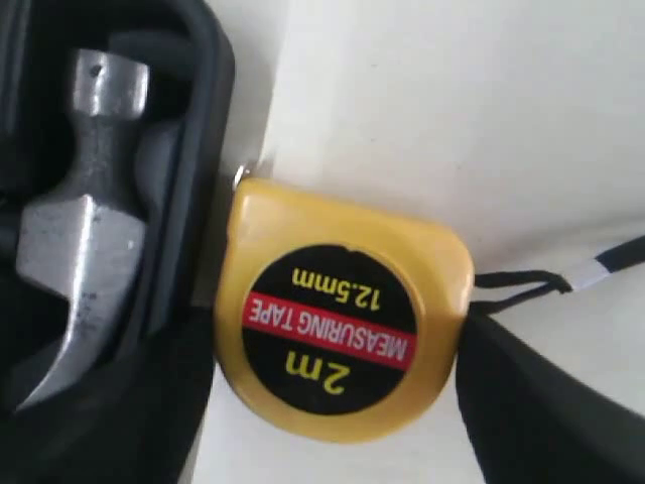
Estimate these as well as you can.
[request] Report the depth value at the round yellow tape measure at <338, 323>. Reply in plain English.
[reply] In camera coordinates, the round yellow tape measure at <338, 323> has a depth of 0.108 meters.
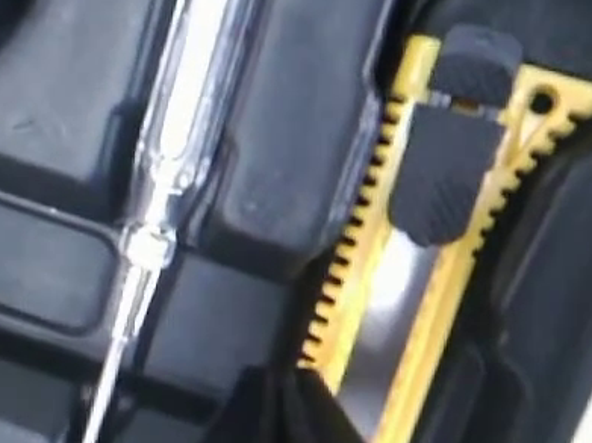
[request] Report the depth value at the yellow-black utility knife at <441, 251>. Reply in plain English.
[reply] In camera coordinates, the yellow-black utility knife at <441, 251> has a depth of 0.138 meters.
